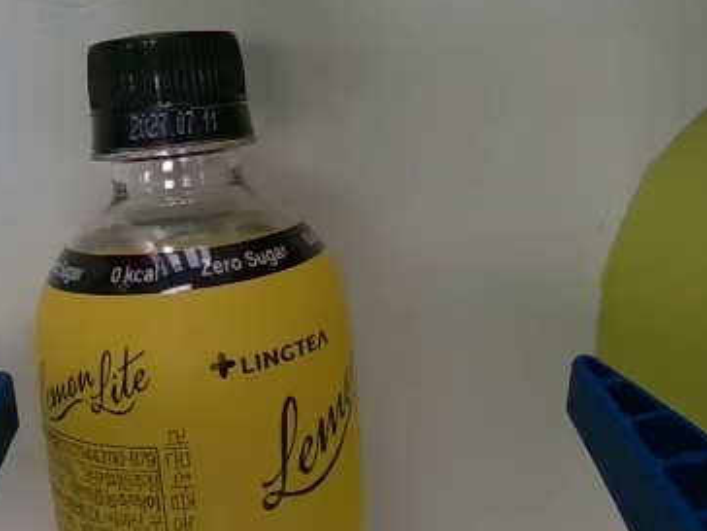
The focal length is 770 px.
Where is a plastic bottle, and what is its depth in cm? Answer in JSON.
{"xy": [210, 458], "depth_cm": 12.6}
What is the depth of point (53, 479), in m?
0.14
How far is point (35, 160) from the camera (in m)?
0.17
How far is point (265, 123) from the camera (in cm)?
19.1
